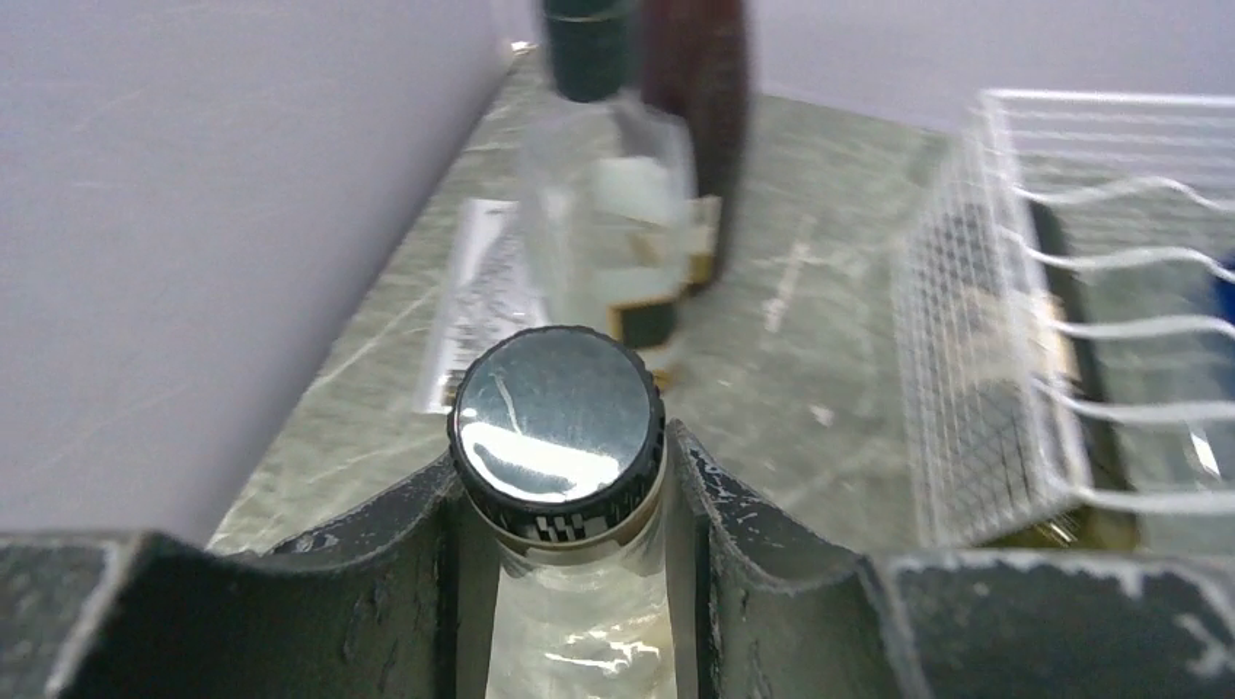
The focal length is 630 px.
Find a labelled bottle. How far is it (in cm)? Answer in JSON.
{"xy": [606, 163], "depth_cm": 22.6}
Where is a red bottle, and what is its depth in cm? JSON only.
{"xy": [692, 29], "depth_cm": 26.7}
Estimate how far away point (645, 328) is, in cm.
28.8
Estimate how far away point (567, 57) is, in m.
0.189
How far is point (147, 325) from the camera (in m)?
0.322
